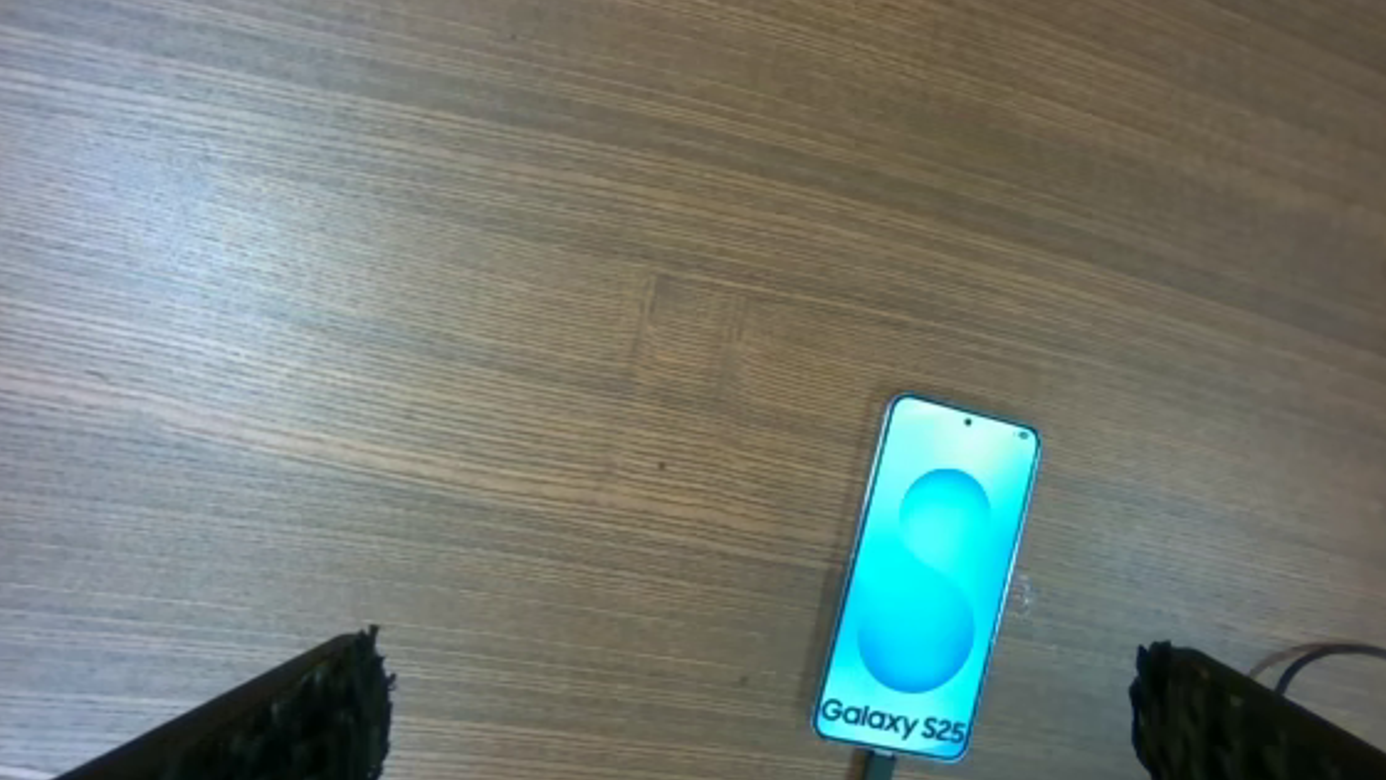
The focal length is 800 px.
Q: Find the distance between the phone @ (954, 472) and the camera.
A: About 33.5 centimetres.
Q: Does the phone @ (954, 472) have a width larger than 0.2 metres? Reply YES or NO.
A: NO.
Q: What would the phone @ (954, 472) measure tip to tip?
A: About 14.5 centimetres.
